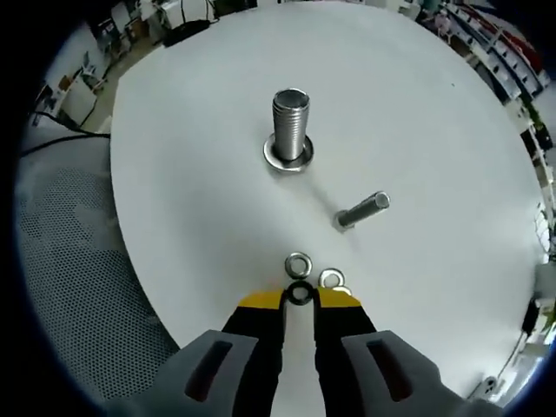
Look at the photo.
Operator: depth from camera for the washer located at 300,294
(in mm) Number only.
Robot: 119
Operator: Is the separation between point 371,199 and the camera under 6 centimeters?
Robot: No
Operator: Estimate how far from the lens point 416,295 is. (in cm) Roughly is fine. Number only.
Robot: 12
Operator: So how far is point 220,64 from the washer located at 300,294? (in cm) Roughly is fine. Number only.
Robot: 28
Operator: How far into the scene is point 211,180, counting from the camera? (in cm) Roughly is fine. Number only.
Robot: 14
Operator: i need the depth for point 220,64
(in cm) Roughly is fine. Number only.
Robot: 17
